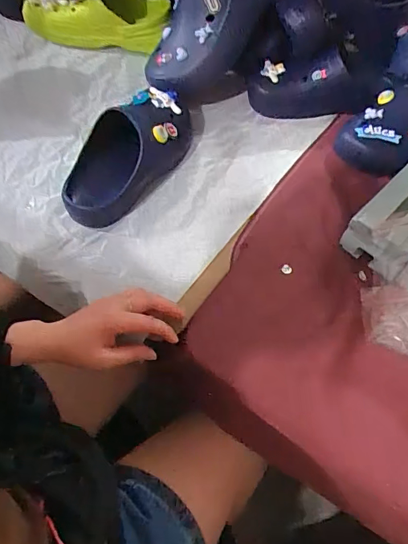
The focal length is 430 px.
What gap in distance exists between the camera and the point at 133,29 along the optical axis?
0.74 metres

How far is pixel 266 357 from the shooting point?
50.2 centimetres

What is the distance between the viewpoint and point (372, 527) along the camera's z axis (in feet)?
1.83

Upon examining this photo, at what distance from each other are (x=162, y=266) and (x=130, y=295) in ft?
0.26

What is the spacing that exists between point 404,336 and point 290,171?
30.8 centimetres

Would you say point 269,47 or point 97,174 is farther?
point 269,47

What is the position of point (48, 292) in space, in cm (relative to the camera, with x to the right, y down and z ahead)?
(-20.6, 2.8, 57.5)

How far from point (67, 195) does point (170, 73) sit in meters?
0.28

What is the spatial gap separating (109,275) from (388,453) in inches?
15.03

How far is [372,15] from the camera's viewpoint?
0.80 meters

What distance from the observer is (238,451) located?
592 mm

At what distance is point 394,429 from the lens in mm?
457

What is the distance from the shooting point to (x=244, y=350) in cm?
50.8

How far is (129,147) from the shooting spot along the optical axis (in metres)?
0.58

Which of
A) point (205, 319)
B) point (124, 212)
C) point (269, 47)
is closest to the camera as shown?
point (205, 319)

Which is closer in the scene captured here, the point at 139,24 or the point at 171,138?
the point at 171,138

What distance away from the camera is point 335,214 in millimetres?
627

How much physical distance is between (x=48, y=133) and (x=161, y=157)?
0.20m

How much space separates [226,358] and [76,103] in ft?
1.64

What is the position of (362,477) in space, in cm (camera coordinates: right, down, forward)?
(16.5, 21.5, 45.2)

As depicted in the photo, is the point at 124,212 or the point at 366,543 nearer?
the point at 124,212

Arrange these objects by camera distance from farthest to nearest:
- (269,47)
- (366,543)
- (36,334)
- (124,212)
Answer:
(366,543) → (269,47) → (124,212) → (36,334)

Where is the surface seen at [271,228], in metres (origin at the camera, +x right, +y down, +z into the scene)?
(0.097, -0.062, 0.621)
